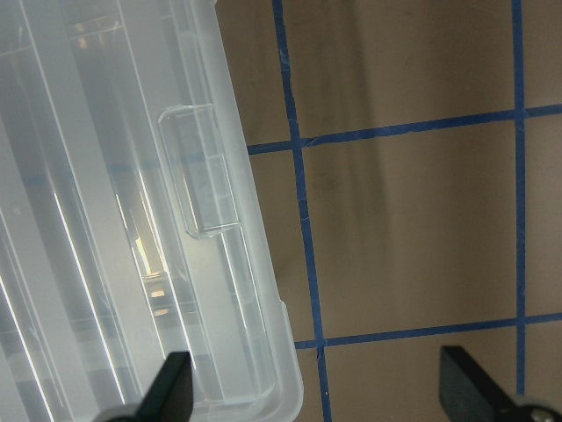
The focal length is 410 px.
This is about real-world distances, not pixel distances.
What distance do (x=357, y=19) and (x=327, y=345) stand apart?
0.365 metres

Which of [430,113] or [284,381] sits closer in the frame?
[284,381]

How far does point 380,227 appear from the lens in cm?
45.8

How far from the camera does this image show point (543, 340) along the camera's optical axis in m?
0.483

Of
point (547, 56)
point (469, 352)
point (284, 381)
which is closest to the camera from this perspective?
point (284, 381)

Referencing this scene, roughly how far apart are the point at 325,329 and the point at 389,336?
7.7cm

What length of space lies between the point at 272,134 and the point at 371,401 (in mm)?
347

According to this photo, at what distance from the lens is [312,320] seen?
48.5 cm

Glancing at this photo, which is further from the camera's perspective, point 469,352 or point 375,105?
point 469,352

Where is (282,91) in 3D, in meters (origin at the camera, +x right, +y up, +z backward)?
(-0.001, 0.125, -0.429)

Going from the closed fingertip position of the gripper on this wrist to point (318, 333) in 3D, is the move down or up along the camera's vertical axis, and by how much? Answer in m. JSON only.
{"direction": "down", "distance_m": 0.089}

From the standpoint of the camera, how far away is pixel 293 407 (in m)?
0.324

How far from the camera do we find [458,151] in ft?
1.439

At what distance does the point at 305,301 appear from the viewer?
480 millimetres

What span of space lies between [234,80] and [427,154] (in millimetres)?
219

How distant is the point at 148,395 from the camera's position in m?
0.116

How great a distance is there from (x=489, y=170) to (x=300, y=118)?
0.212 meters

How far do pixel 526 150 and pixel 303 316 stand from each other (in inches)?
12.06

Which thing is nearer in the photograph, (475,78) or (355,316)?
(475,78)

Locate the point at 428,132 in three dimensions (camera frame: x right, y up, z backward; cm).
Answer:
(15.5, 8.4, -43.5)

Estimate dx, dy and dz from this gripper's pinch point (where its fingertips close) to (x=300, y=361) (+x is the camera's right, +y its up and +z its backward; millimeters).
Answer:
(10, -126, -337)

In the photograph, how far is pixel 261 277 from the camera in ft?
0.971

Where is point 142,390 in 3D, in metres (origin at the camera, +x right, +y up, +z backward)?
(-0.148, -0.190, -0.432)

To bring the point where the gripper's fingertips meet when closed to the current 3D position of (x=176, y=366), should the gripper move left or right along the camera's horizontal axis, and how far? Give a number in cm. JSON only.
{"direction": "left", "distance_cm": 4.7}

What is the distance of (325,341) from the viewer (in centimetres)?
49.0

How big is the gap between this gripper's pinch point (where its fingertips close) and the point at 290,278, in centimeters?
31.4

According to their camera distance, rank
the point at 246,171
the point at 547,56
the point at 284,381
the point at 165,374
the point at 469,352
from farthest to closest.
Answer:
the point at 469,352 → the point at 547,56 → the point at 284,381 → the point at 246,171 → the point at 165,374
